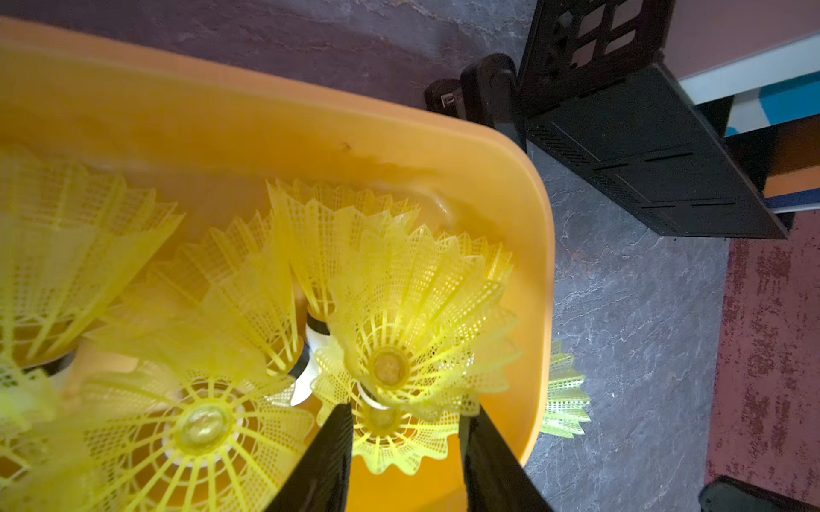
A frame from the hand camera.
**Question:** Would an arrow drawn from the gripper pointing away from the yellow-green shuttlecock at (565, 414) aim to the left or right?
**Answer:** left

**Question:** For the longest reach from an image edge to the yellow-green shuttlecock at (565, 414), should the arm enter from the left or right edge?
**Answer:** left

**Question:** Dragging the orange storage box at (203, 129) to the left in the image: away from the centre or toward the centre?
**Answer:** away from the centre

